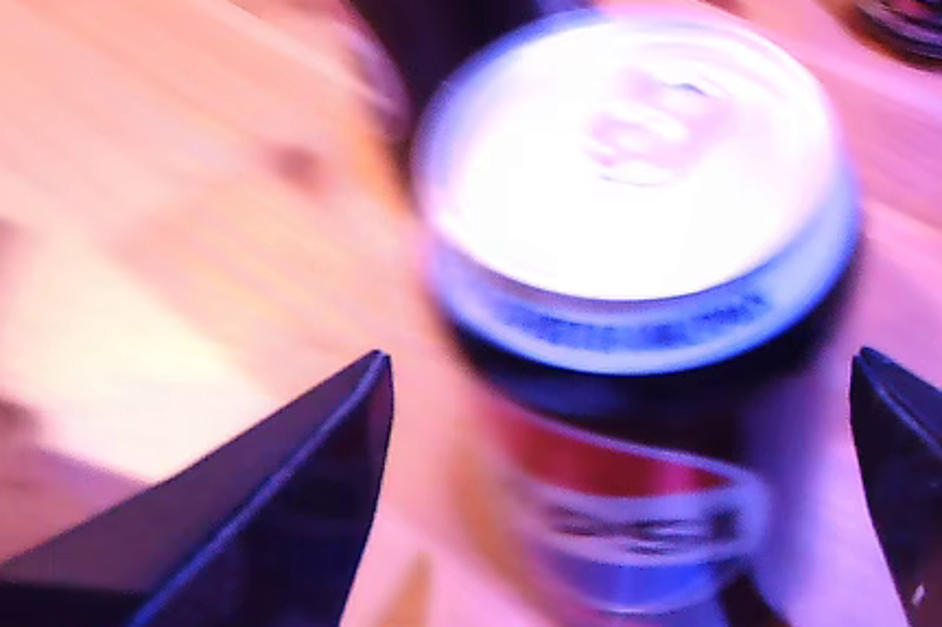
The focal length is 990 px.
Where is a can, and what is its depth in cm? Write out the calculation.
Pixel: (639, 202)
Edge pixels: (487, 384), (850, 273)
Apparent span = sqrt((850 - 487)**2 + (384 - 273)**2) = 380 px
Real span ~ 5.0 cm
Distance from the camera = focal length * real span / apparent span = 990 * 5.0 / 380 = 13.0 cm
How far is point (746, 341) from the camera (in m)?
0.12
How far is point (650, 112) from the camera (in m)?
0.14
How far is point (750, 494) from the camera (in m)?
0.15
